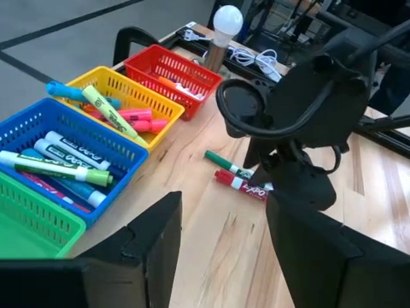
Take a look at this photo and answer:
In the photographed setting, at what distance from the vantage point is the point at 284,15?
297.6 cm

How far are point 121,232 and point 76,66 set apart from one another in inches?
84.45

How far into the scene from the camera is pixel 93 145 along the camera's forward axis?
1.177 feet

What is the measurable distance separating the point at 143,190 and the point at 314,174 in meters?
0.213

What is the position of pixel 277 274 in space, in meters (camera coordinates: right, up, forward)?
(0.089, -0.149, 0.341)

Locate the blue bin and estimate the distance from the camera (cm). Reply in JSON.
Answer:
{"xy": [55, 158], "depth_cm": 33.7}

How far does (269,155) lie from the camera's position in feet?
1.036

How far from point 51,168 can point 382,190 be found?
0.566 meters

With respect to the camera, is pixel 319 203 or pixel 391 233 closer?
pixel 319 203

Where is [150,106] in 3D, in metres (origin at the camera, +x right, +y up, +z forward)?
(-0.086, 0.075, 0.438)

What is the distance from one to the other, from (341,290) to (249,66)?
68.5cm

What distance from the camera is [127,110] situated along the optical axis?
412 millimetres

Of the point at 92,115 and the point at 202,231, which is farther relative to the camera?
the point at 92,115

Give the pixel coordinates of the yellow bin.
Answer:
[121,104]

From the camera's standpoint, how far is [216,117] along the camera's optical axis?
532 mm

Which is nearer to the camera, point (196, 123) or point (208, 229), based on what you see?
point (208, 229)

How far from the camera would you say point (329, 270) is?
65 millimetres

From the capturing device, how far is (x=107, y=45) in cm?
223.0

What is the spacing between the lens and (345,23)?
205mm
